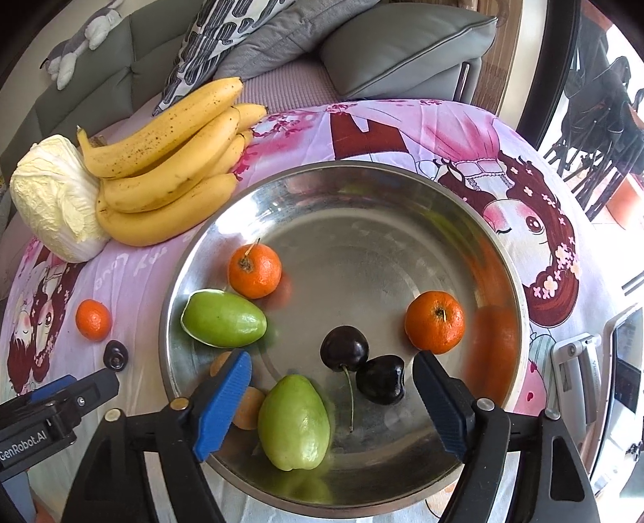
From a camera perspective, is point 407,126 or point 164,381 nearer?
point 164,381

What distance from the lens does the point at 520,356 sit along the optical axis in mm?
102

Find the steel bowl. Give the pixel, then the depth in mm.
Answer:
(367, 168), 181 mm

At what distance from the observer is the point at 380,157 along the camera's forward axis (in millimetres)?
237

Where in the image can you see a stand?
(572, 381)

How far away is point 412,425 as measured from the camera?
0.391 ft

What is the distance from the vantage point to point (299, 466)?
0.311ft

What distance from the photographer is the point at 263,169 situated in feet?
0.810

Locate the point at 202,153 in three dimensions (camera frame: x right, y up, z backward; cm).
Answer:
(-10.5, 9.7, -19.3)

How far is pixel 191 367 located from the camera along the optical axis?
0.452 ft

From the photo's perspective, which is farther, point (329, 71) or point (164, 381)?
point (329, 71)

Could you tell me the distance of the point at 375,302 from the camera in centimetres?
16.3

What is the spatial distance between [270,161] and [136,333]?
212 millimetres

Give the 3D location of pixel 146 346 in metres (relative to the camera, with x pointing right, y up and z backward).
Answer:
(-0.143, -0.065, -0.162)

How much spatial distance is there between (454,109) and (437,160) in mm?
156

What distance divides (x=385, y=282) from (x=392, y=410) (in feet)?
0.274

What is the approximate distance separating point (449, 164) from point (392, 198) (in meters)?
0.098

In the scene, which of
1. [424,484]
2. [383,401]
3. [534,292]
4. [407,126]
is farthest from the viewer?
[407,126]

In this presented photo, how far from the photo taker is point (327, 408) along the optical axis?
0.132 meters
